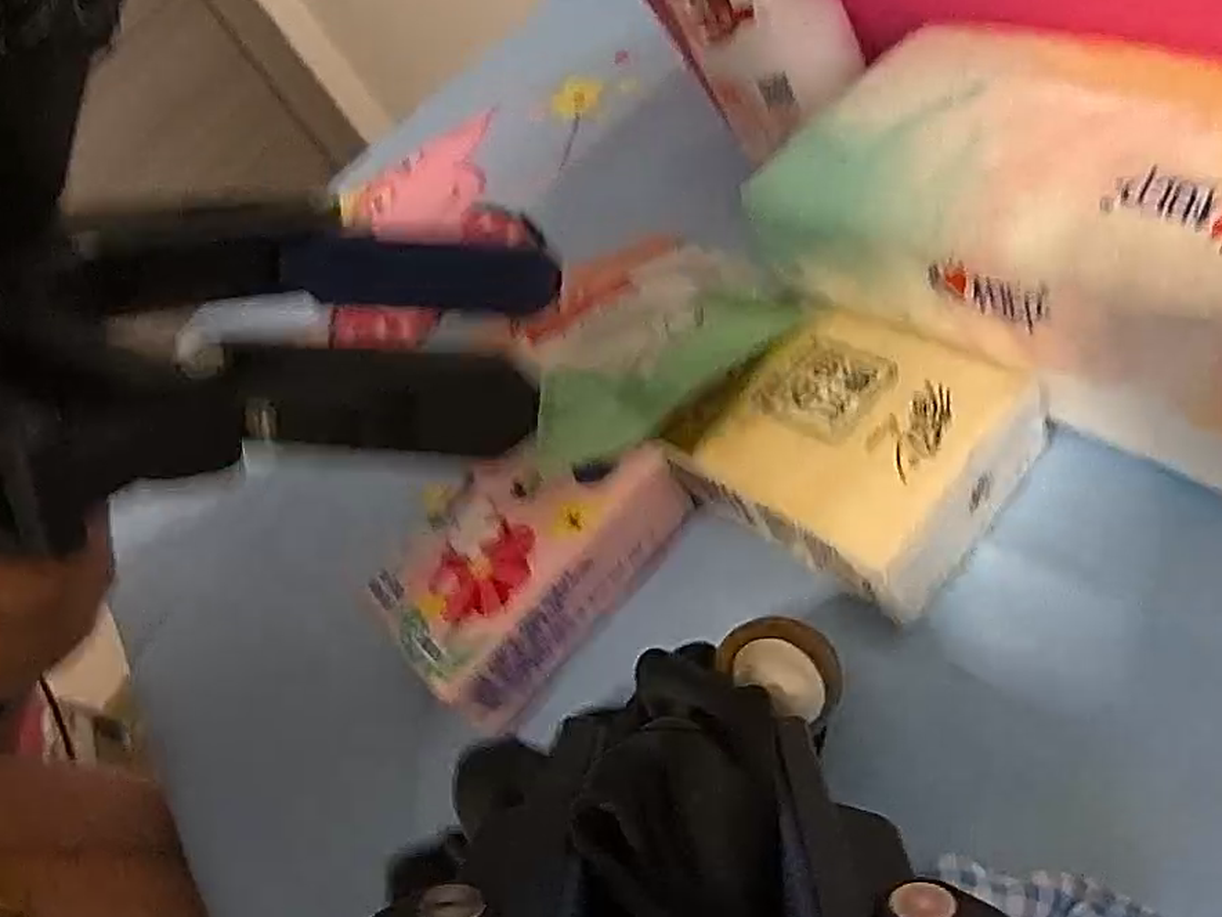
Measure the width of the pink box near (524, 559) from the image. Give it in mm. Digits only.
60

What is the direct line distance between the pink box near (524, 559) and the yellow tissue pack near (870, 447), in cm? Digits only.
7.9

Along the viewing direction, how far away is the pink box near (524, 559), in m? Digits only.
0.187

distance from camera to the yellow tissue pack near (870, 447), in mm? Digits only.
164

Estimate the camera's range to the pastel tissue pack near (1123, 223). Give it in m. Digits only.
0.128

